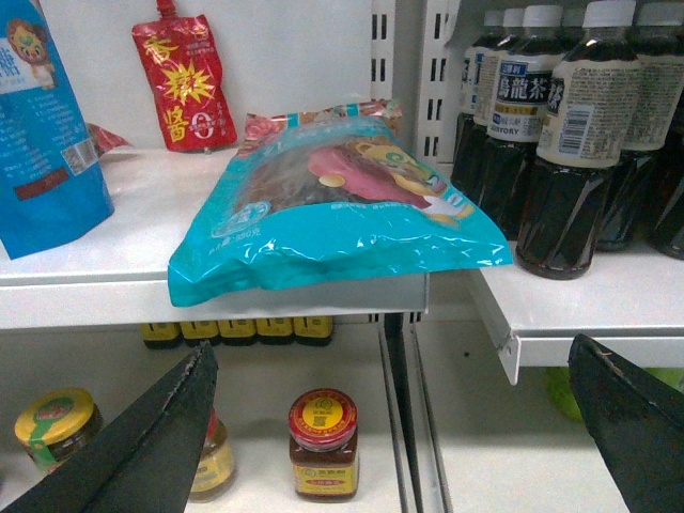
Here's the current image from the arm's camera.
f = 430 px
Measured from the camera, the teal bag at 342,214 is 26.9 centimetres away.
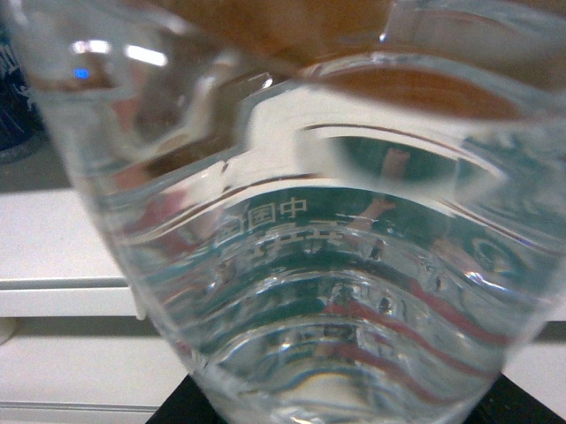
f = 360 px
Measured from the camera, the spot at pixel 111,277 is 29.0 centimetres away.
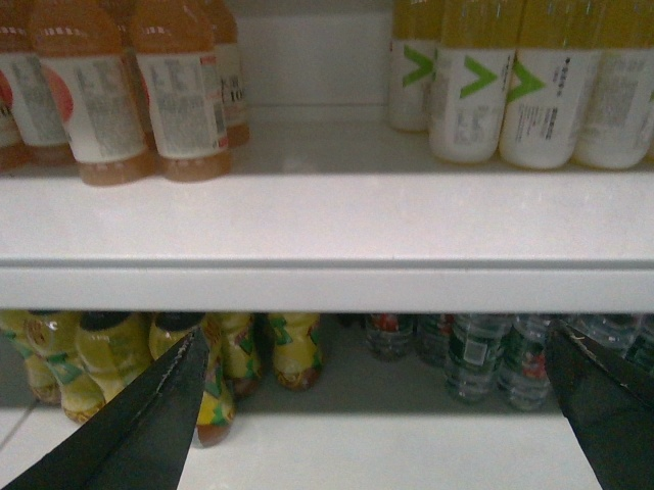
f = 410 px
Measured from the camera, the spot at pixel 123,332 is 38.7 centimetres away.
